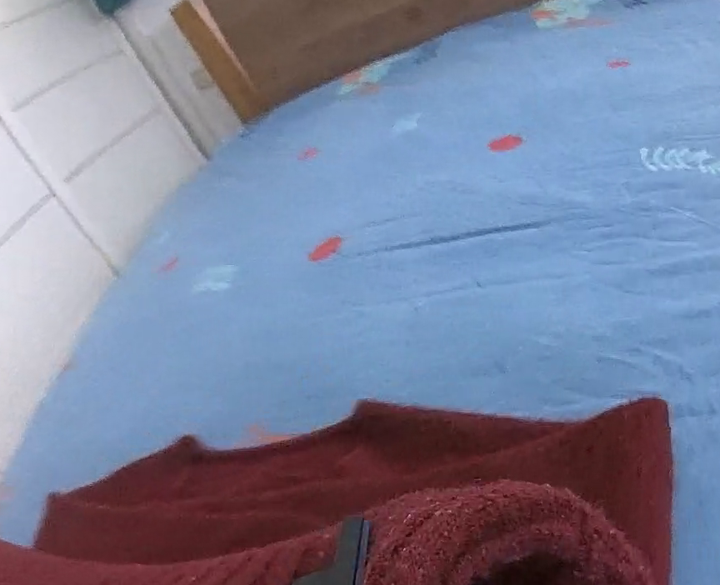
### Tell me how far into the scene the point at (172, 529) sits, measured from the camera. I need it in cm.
30.1 centimetres

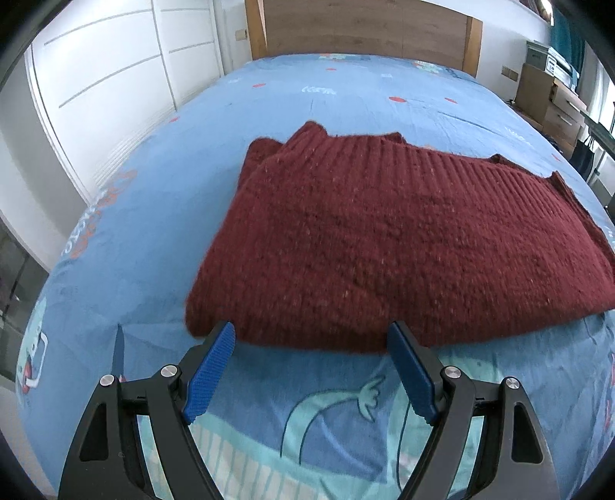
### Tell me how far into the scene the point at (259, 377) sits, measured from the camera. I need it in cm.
12.4 centimetres

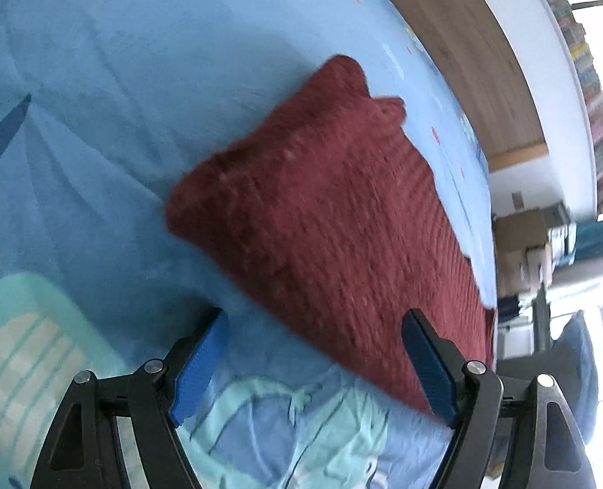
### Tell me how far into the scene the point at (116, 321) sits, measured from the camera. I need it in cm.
10.1 centimetres

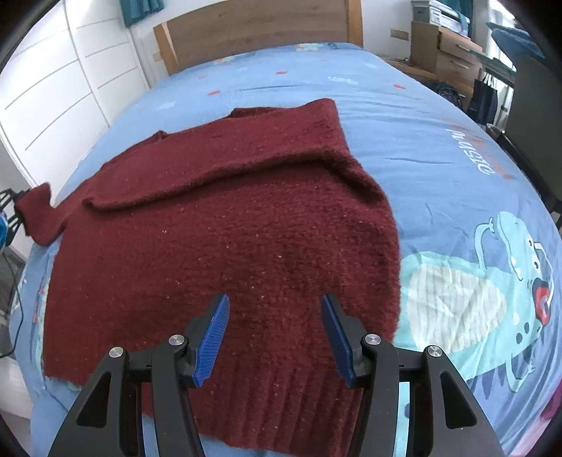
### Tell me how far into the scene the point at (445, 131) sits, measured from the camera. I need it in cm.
27.9 centimetres

